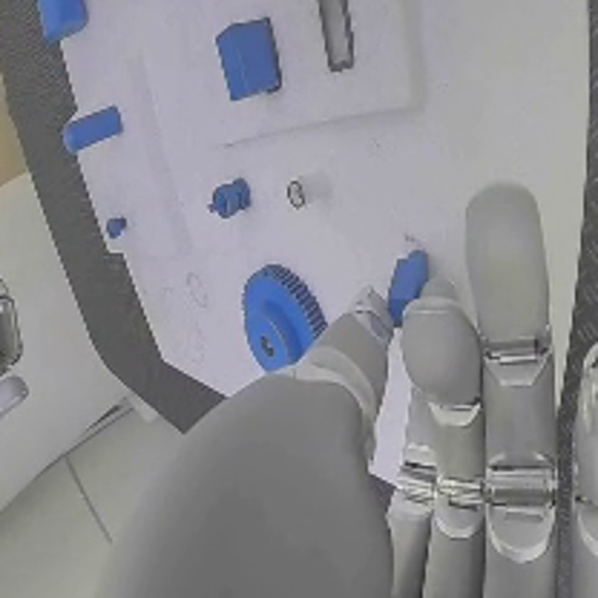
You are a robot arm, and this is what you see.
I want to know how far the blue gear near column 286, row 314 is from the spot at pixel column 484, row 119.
12.5 centimetres
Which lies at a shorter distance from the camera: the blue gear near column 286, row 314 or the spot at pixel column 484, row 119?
the spot at pixel column 484, row 119
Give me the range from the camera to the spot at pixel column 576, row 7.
7.8 centimetres
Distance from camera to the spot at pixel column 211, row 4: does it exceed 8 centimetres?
yes
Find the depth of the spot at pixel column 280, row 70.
14.9 centimetres
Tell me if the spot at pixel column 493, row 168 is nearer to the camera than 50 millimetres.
no
